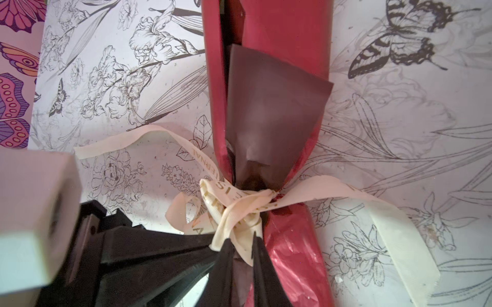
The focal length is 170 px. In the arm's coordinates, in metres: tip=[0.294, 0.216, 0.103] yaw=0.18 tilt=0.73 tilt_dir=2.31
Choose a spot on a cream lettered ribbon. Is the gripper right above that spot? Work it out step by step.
Cream lettered ribbon: at (234, 207)
Going straight down, the gripper lands at: (258, 231)
Offset right in the picture ~ -0.010 m
Offset up in the picture ~ 0.017 m
Picture right, in the arm's axes = (cos(yaw), sin(yaw)) = (cos(0.18), sin(0.18)) = (0.984, 0.179)
Picture up, in the arm's axes = (-sin(yaw), cos(yaw)) = (-0.179, 0.984)
Move = offset right * picture right + offset up * picture up = -0.010 * (0.984, 0.179) + 0.017 * (-0.179, 0.984) = (-0.013, 0.015) m
Target = tip + move = (0.294, 0.216) + (-0.013, 0.015) = (0.281, 0.231) m
Distance to move = sqrt((-0.013)**2 + 0.015**2) = 0.01985 m
Lined up (within 0.02 m)? 0.01985 < 0.02, so yes
